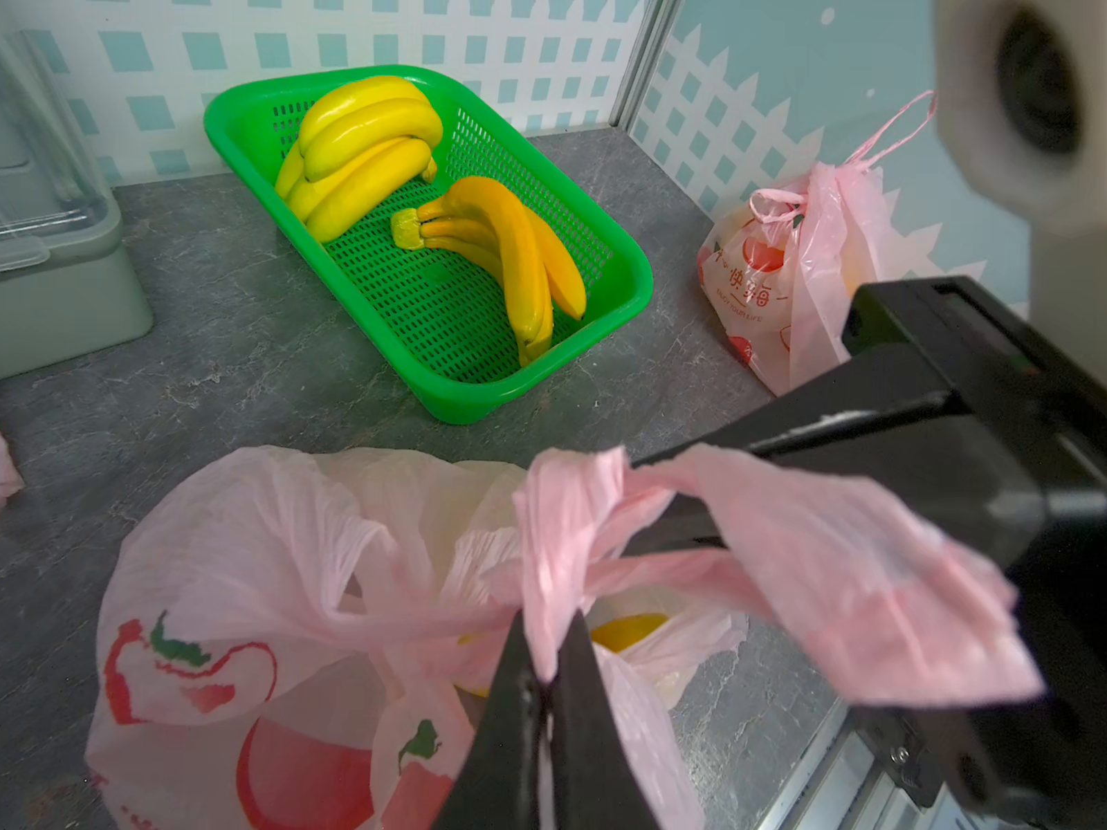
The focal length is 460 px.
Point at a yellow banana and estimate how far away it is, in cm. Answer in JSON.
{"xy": [403, 116], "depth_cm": 45.0}
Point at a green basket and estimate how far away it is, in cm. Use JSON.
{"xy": [422, 301], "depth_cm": 46.8}
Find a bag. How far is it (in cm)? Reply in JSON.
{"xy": [786, 257], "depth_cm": 47.2}
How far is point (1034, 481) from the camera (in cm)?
8.1
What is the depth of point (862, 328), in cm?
13.1
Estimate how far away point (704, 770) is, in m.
0.319
